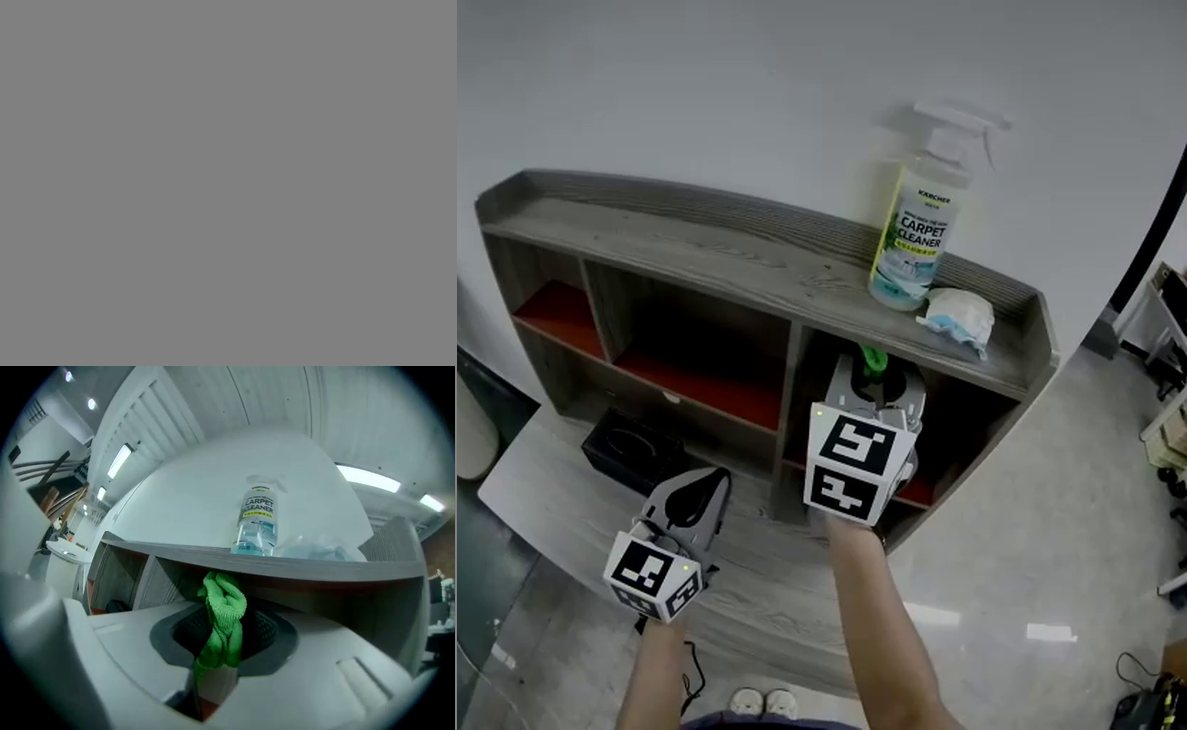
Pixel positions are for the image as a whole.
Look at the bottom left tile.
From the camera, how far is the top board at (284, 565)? 0.054 m
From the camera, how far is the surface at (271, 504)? 0.149 m
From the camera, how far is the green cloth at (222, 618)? 0.065 m
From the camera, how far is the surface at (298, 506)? 0.207 m
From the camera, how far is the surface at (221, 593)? 0.079 m
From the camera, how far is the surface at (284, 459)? 0.303 m
